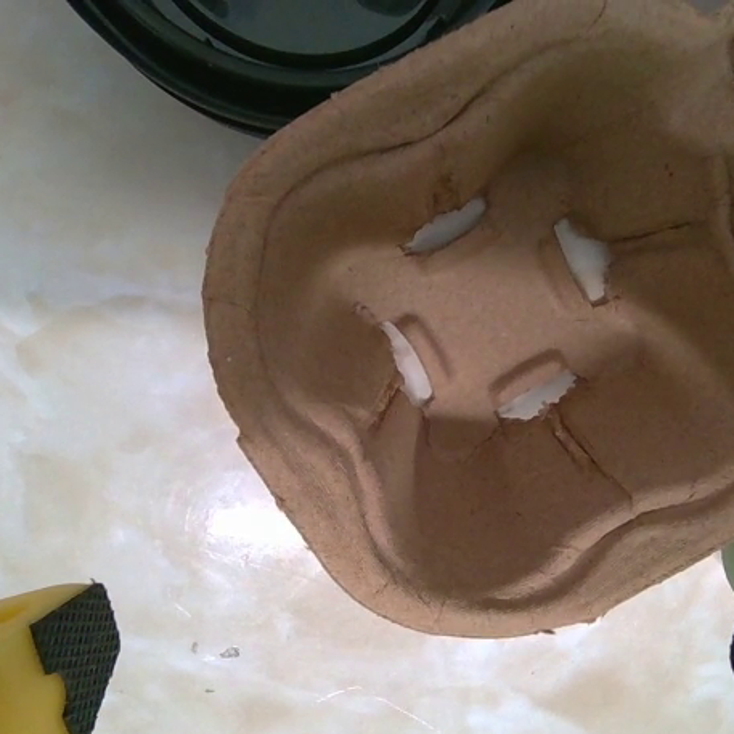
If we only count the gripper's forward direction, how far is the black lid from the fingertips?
4.2 cm ahead.
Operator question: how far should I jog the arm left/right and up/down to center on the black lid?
The offset is 2.8 cm to the left and 7.5 cm up.
